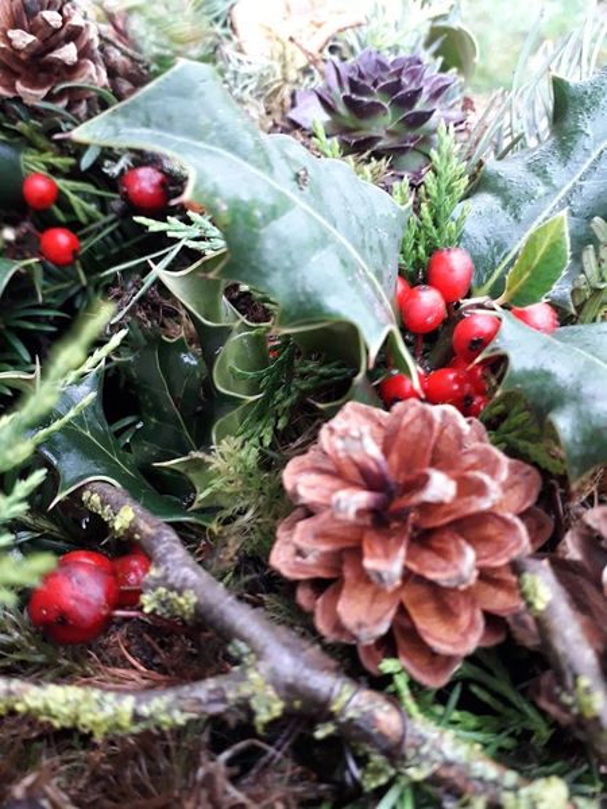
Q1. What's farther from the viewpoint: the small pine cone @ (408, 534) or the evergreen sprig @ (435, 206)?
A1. evergreen sprig

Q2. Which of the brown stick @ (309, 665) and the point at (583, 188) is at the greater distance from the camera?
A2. point at (583, 188)

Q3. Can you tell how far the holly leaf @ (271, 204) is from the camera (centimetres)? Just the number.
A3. 23.8

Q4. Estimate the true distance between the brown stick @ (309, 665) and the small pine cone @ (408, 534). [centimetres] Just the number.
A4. 2.9

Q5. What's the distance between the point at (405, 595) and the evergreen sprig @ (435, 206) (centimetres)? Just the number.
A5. 9.2

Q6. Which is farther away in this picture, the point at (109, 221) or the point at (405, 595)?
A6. point at (109, 221)

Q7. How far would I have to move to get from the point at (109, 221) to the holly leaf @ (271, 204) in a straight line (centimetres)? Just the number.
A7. 10.0

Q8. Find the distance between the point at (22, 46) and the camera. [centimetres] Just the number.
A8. 30.3

